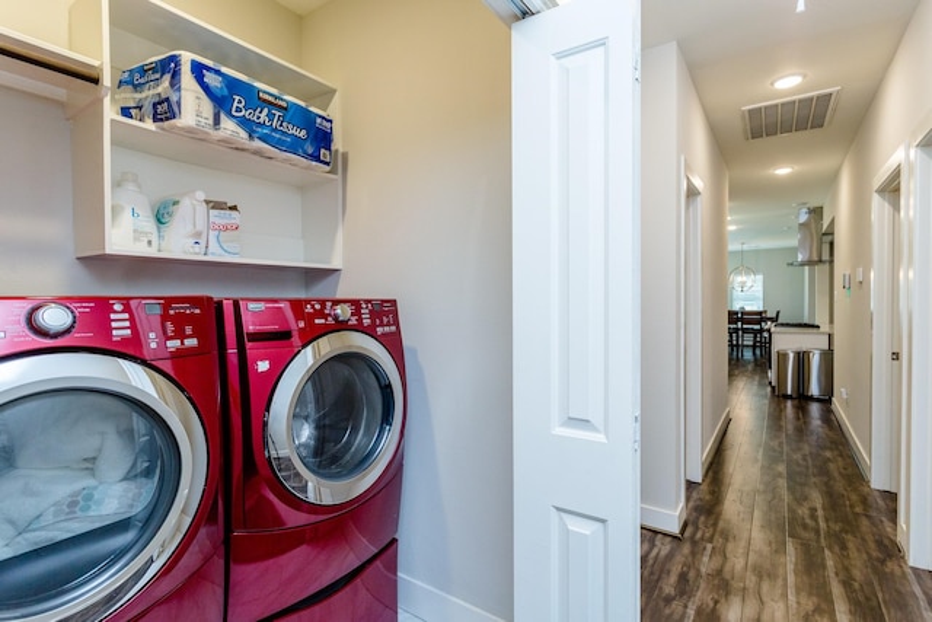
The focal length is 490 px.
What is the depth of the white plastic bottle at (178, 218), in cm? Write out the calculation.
Endpoints: (185, 193), (185, 254)
Physical span ≈ 20.6 cm
Apparent span = 254 - 193 = 61 px
Distance from the camera = focal length × physical span / apparent span = 490 × 20.6 / 61 = 165.5 cm
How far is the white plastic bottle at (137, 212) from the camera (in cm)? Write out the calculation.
Endpoints: (132, 173), (132, 251)
Physical span ≈ 24.2 cm
Apparent span = 251 - 173 = 78 px
Distance from the camera = focal length × physical span / apparent span = 490 × 24.2 / 78 = 152.0 cm
